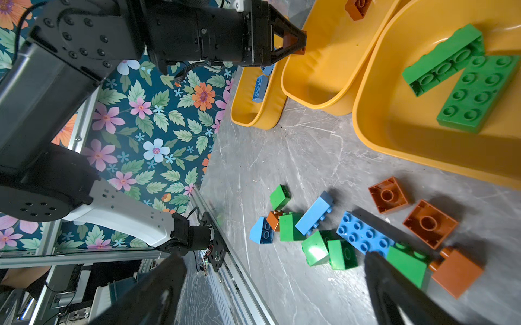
[INFO] the blue brick at (362, 236) side relative to gripper (left/right): right
[INFO] the green lego at (447, 59) offset left or right: right by 18.2 cm
[INFO] L/R of the green brick at (342, 256) w.r.t. gripper: right
